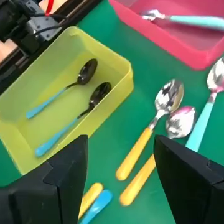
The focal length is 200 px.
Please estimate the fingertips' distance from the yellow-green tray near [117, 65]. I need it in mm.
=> approximately 291 millimetres
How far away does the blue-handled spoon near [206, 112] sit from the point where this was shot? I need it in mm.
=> approximately 317 millimetres
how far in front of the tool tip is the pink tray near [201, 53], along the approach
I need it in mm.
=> approximately 211 millimetres
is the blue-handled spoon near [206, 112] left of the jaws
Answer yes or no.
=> no
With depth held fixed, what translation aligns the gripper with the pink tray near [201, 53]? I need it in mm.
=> right 129 millimetres, up 31 millimetres
